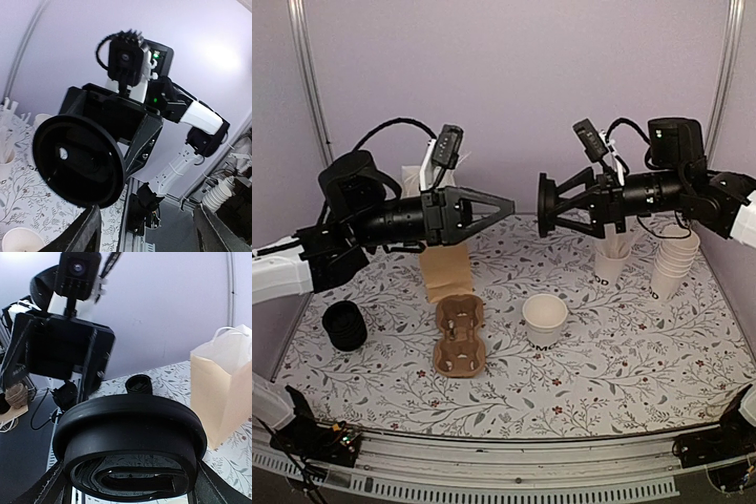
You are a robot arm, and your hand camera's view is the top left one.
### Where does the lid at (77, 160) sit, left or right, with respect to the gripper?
left

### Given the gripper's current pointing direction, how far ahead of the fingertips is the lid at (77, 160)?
about 5.4 cm

